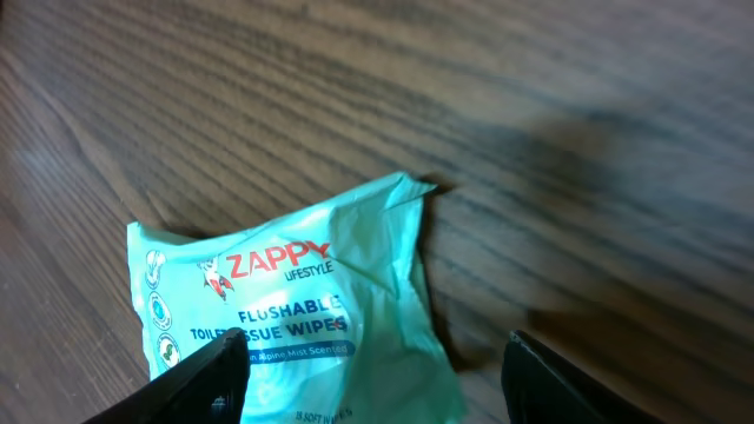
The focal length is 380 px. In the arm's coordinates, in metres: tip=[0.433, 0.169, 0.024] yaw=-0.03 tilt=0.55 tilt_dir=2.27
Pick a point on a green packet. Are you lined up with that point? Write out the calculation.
Green packet: pixel (310, 280)
Going straight down, the gripper lands at: (388, 335)
Error right in the image ≈ -0.017 m
Error up in the image ≈ 0.015 m
Image right, in the arm's axes = (cos(yaw), sin(yaw)) = (cos(-0.03), sin(-0.03)) = (1.000, -0.030)
Image up, in the arm's axes = (-sin(yaw), cos(yaw)) = (0.030, 1.000)
Move = error right × image right + error up × image up = -0.017 × (1.000, -0.030) + 0.015 × (0.030, 1.000) = (-0.017, 0.016) m
Target = tip + move = (0.433, 0.169) + (-0.017, 0.016) = (0.416, 0.185) m
Length of the move = √((-0.017)² + 0.016²) = 0.023 m
Lined up (within 0.02 m)? 0.023 ≥ 0.02, so no
